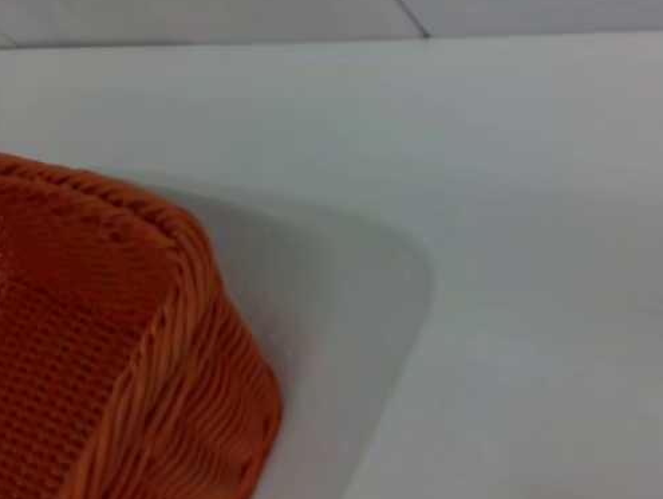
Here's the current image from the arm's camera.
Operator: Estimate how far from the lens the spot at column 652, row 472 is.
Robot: 22.7 cm
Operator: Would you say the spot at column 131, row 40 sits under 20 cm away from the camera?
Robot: No
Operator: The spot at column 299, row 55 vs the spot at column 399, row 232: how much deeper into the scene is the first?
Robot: 9.1 cm
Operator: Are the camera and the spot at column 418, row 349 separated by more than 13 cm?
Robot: Yes
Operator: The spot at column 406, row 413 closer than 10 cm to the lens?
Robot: No
